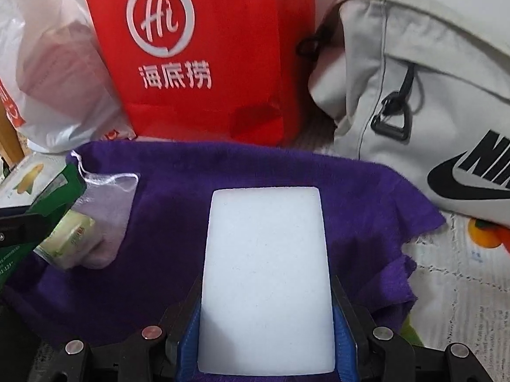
1. What distance separates the grey Nike bag at [423, 94] from the purple towel at [374, 210]? No need to be exact.
approximately 100 millimetres
2. Could a parallel gripper set to 91 millimetres close around the white foam sponge? (yes/no)
yes
3. please estimate depth for the purple towel at [374, 210]
No need to be exact.
approximately 195 millimetres
4. I want the one farther from the camera, the white foam sponge or the grey Nike bag.
the grey Nike bag
